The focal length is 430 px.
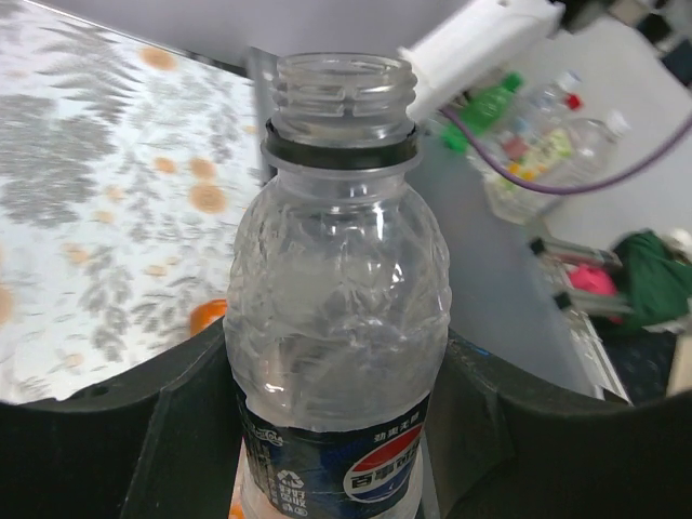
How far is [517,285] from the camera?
669 millimetres

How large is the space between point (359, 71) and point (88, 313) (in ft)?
1.099

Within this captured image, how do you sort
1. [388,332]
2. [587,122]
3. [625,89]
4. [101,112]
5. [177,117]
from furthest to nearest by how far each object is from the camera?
[625,89], [587,122], [177,117], [101,112], [388,332]

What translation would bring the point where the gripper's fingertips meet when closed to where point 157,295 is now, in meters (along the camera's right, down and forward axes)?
(-0.155, 0.010, 0.218)

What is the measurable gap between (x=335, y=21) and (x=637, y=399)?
87.1cm

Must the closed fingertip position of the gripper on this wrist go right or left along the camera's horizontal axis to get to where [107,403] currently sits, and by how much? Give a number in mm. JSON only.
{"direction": "left", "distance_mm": 34}

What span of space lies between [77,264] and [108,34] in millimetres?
323

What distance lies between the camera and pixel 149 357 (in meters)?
0.338

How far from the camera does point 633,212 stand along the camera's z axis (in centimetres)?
193.7

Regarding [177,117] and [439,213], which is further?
[439,213]

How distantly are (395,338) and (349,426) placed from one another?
2.2cm

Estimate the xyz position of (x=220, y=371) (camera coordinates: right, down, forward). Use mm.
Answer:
(-28, 26, 101)

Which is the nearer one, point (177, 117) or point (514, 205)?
point (177, 117)

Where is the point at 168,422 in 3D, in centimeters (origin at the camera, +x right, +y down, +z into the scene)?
(-2.9, 2.7, 7.1)

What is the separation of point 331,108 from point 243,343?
0.052 metres

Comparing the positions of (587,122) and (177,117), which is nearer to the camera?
(177,117)

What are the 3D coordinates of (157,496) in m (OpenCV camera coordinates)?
(-0.030, 0.039, 0.069)

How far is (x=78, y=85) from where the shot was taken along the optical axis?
0.441 m

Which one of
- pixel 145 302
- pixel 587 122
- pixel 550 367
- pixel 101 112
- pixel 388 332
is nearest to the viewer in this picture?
pixel 388 332

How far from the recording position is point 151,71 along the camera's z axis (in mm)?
505

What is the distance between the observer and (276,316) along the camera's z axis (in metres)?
0.086

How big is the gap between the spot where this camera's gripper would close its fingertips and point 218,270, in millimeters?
286

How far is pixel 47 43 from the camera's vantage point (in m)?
0.448

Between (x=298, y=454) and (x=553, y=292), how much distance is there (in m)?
0.727

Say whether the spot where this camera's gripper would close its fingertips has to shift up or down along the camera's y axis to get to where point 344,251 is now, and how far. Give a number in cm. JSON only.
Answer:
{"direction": "up", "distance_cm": 2.0}

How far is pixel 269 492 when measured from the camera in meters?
0.109

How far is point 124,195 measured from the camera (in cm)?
40.2
